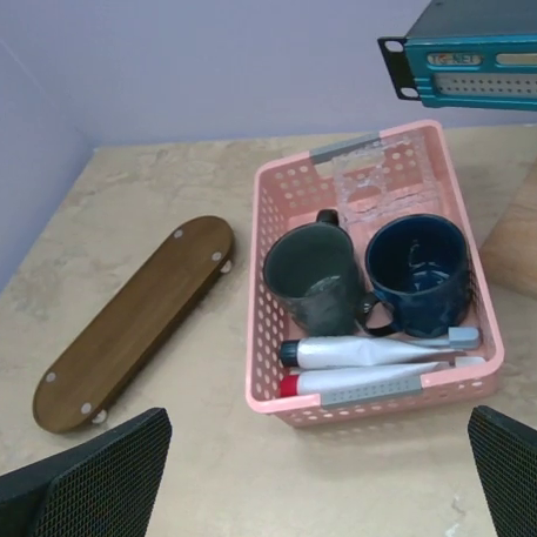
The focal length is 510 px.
A ruler laid along the skateboard would read about 30.6 centimetres.
Comparing the toothpaste and the skateboard, the smaller distance from the camera belongs to the toothpaste.
